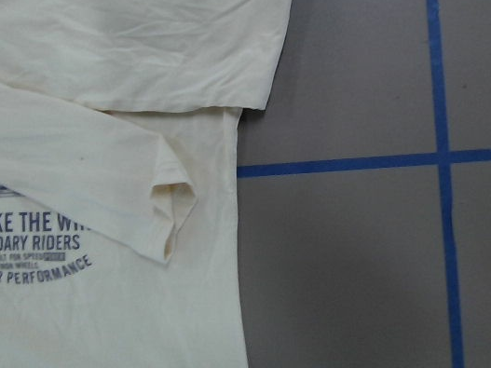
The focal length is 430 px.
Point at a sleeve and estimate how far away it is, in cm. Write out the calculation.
Location: (97, 168)
Edge pixels: (56, 210), (103, 114)
Size in pixels = √((103 - 56)² + (210 - 114)²) = 107 px
Actual size ≈ 9.4 cm
Distance = focal length × actual size / size in pixels = 430 × 9.4 / 107 = 37.8 cm
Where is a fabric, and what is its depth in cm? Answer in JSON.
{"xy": [134, 33], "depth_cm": 36.5}
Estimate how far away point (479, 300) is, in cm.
35.0
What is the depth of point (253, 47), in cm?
35.2
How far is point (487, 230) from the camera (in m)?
0.35
